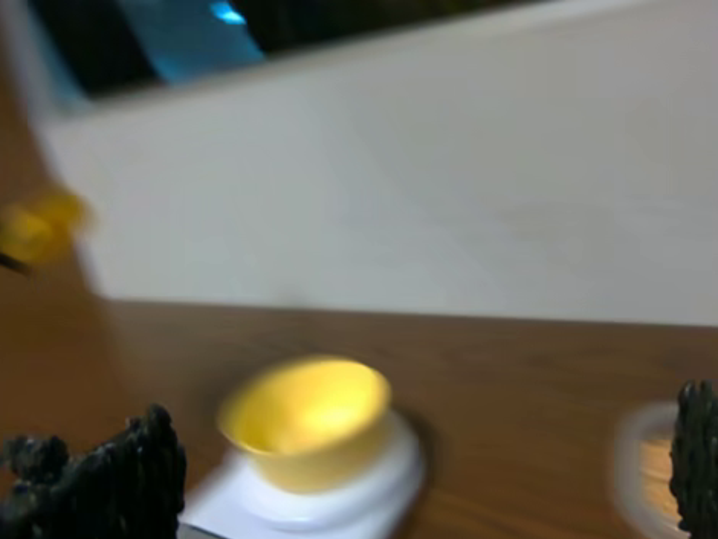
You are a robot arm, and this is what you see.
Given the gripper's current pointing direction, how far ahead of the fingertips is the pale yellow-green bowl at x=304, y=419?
0.252 m.
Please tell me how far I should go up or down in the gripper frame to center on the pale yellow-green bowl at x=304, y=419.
Down by 0.212 m.
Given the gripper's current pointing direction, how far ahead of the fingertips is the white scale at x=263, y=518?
0.166 m.
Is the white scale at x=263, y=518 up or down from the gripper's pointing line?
Down.
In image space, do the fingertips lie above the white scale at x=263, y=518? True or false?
True.
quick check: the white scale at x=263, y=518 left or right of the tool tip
Left.
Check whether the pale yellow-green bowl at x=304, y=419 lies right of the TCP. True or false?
False.
